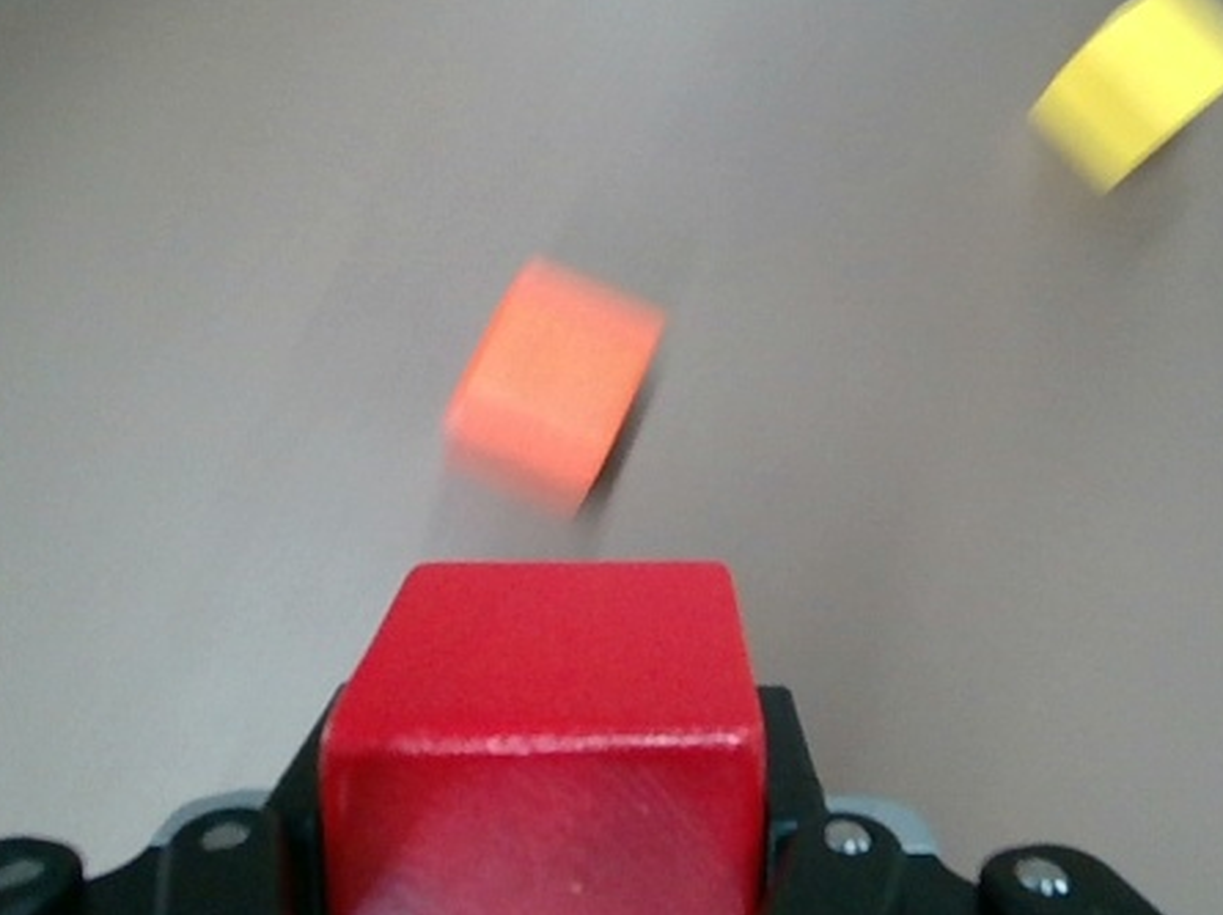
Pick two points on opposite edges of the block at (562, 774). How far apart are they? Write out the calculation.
Actual size ≈ 4.9 cm
Opposite edges: (320, 774), (762, 774)
Size in the image = 762 - 320 = 442 px
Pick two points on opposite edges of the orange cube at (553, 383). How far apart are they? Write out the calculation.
Actual size ≈ 5.1 cm
Opposite edges: (478, 349), (625, 417)
Size in the image = √((625 - 478)² + (417 - 349)²) = 162 px
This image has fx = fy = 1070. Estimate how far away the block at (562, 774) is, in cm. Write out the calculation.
Distance from the camera = focal length · actual size / size in the image = 1070 · 4.9 / 442 = 11.9 cm
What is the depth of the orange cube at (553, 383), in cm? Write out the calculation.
Distance from the camera = focal length · actual size / size in the image = 1070 · 5.1 / 162 = 33.7 cm
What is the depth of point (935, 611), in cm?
36.9
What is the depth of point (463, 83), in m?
0.419
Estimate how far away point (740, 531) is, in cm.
36.9
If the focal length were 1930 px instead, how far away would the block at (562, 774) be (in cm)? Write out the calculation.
Distance from the camera = focal length · actual size / size in the image = 1930 · 4.9 / 442 = 21.4 cm
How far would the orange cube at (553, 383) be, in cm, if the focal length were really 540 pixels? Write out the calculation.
Distance from the camera = focal length · actual size / size in the image = 540 · 5.1 / 162 = 17.0 cm
